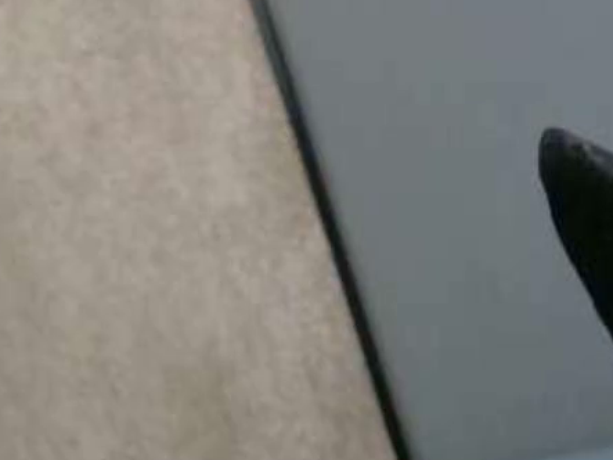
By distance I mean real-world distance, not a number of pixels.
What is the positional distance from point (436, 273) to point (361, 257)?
0.227ft

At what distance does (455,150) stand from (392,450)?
7.77 inches

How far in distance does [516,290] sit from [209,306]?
0.287 meters

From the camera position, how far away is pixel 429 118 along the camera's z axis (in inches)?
23.90

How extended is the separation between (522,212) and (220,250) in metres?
0.266

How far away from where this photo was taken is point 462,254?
2.020ft

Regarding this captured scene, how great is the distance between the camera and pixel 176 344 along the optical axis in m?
0.400

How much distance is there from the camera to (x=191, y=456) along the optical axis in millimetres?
392

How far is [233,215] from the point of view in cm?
47.7

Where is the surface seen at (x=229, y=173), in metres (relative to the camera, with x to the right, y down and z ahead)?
(-0.056, -0.030, 0.484)

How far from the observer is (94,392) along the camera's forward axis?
1.130 feet

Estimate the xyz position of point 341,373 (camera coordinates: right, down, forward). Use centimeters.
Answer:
(2.5, 8.4, 55.7)

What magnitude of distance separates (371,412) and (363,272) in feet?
0.356

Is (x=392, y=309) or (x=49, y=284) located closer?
(x=49, y=284)

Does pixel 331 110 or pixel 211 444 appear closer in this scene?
pixel 211 444

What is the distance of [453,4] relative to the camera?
58.0 cm

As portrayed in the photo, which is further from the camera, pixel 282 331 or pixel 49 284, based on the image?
pixel 282 331

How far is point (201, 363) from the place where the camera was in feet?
1.363

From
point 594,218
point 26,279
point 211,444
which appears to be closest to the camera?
point 594,218

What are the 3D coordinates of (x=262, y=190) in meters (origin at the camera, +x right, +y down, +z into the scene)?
(-0.035, -0.023, 0.517)

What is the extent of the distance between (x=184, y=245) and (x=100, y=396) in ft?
0.335

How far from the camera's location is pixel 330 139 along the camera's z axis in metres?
0.655

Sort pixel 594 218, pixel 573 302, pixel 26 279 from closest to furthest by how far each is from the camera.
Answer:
pixel 594 218
pixel 26 279
pixel 573 302
